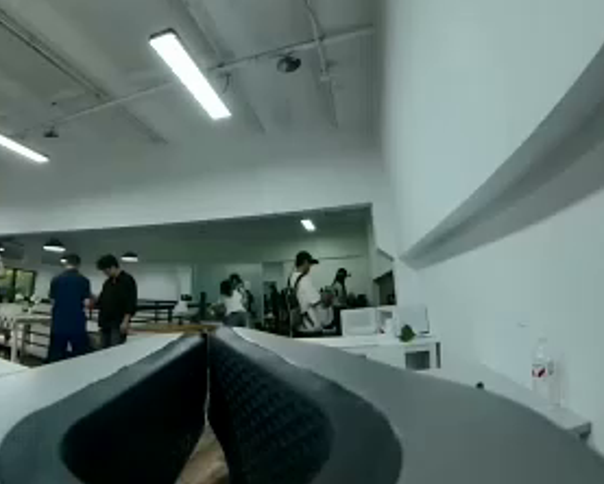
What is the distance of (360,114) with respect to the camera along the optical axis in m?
3.541

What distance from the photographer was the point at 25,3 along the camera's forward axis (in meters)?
1.557

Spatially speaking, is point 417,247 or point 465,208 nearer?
point 465,208

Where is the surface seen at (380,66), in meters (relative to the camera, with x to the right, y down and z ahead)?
(0.692, -1.369, 2.467)

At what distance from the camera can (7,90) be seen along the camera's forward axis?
269.5 centimetres

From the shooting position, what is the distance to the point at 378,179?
3.687 metres

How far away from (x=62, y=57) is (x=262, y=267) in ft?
13.970

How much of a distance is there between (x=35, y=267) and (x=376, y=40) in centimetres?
657.3

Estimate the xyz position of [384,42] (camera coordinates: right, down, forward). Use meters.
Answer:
(0.638, -1.332, 2.059)

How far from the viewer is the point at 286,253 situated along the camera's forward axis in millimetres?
5595

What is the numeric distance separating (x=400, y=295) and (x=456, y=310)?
1.496 m

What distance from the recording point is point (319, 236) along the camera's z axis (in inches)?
224.66

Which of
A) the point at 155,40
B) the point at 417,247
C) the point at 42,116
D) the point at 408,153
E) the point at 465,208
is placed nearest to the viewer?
the point at 465,208

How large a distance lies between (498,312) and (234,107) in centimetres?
320.7

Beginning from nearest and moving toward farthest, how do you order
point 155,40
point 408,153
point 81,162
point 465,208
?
1. point 465,208
2. point 155,40
3. point 408,153
4. point 81,162

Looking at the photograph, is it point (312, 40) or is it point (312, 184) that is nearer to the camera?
point (312, 40)

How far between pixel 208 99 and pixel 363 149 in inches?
76.32

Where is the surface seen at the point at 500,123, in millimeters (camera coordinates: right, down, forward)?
(572, -302, 868)

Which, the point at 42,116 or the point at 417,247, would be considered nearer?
the point at 417,247

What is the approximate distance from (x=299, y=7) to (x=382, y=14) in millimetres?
693

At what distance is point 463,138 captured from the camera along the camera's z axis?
117.7 centimetres

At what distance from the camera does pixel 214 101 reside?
2.559 meters

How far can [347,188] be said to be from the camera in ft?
12.249
